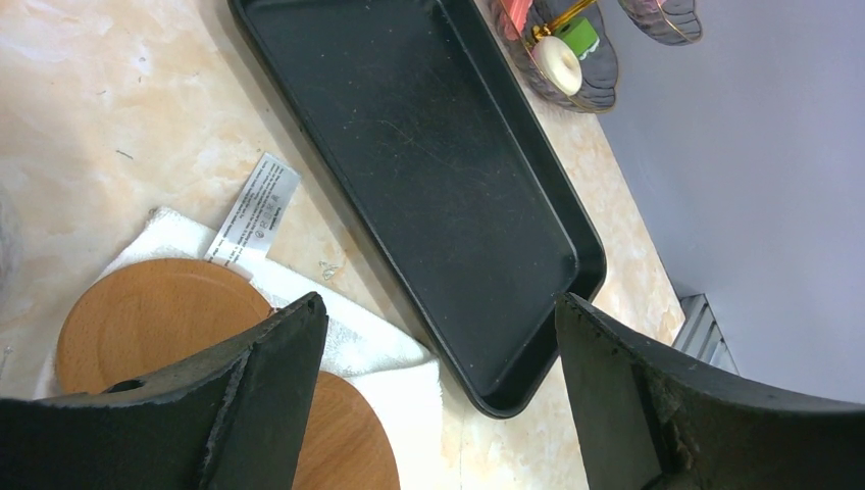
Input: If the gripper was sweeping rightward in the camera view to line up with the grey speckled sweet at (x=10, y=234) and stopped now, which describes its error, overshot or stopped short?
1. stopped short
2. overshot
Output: 2
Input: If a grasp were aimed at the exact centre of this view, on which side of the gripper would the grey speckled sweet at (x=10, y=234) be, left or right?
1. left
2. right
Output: 1
